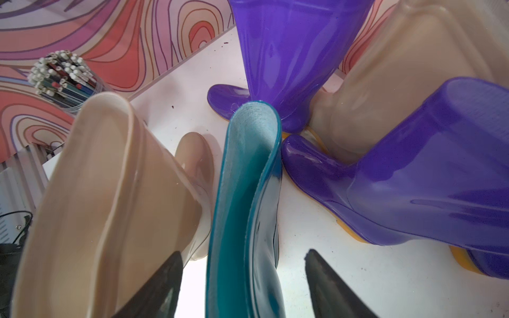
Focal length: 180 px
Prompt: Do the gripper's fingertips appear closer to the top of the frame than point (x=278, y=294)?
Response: Yes.

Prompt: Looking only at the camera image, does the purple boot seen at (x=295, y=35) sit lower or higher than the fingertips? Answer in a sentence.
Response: In the camera image, the purple boot seen at (x=295, y=35) appears higher than the fingertips.

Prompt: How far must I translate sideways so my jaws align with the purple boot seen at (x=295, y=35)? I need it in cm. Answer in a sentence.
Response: The left-right offset of the purple boot seen at (x=295, y=35) with respect to the end effector is 5.8 cm to the right.

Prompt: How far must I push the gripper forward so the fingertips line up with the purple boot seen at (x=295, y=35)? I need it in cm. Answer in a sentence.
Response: Along the gripper's pointing direction, the purple boot seen at (x=295, y=35) lies ahead of the fingertips by 18.8 cm.

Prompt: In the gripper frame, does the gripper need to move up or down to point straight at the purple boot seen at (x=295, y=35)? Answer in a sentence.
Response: To aim directly at the purple boot seen at (x=295, y=35), the end effector must shift, in its own frame, up.

